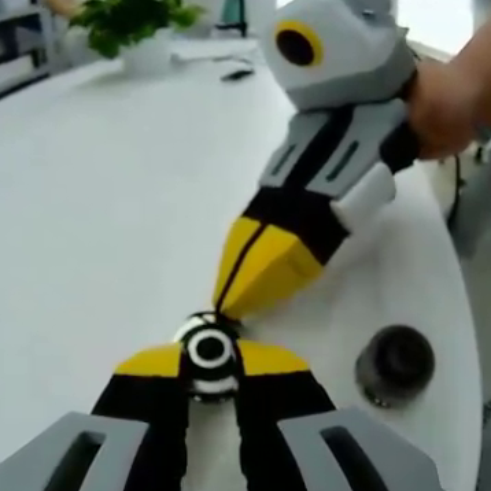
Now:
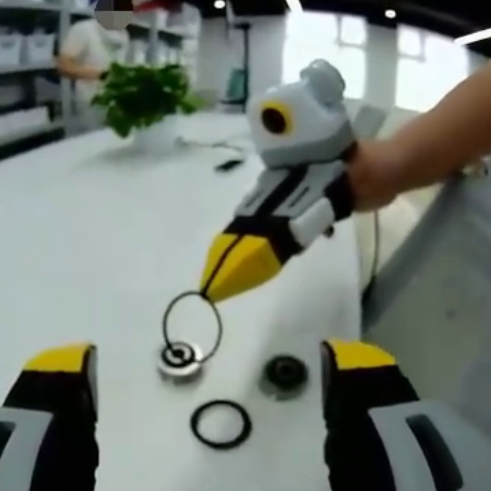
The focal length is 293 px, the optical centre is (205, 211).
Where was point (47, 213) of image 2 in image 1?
[19, 149]
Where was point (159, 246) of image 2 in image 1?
[164, 166]
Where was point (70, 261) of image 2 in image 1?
[40, 202]
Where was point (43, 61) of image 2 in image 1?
[20, 8]
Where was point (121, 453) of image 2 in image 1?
out of view
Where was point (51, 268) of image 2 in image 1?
[15, 215]
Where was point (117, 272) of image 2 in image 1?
[104, 208]
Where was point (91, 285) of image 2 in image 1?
[66, 233]
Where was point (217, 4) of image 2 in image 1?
out of view
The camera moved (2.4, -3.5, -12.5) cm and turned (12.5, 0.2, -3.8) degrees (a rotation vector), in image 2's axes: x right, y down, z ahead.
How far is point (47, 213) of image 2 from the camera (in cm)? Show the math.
Match in image 1: (19, 149)
Lens distortion: too large to triangulate
Depth by eye ≈ 53.2 cm
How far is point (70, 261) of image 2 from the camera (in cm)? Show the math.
Match in image 1: (40, 202)
Lens distortion: too large to triangulate
Depth by eye ≈ 38.7 cm
